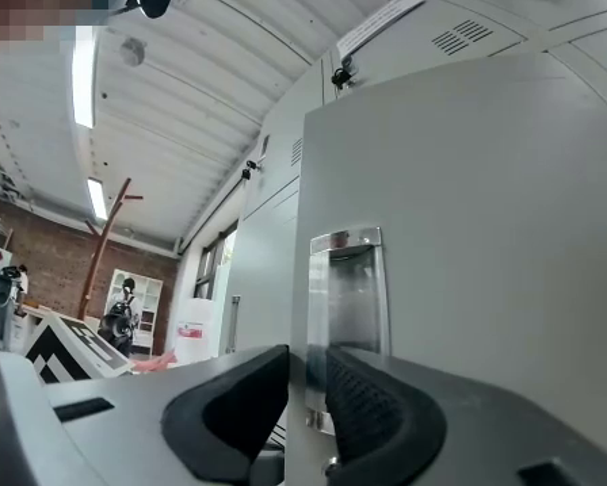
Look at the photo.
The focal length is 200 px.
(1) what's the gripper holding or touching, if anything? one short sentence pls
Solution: its black fingers are at the edge of a grey cabinet door.
(2) I'd like the distance from the camera to the handle located at (346,286). Use meters. Just the number.
Solution: 0.11
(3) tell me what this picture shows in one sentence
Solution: a gripper with black fingers is up close to tall grey cabinets with metal handles, in a room with a white ceiling, a brick wall, a wooden coat stand and a person in the background.
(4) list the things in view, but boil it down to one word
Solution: cabinets
(5) Which sits in front relative to the camera, the spot at (439,266) or the spot at (210,157)?
Solution: spot at (439,266)
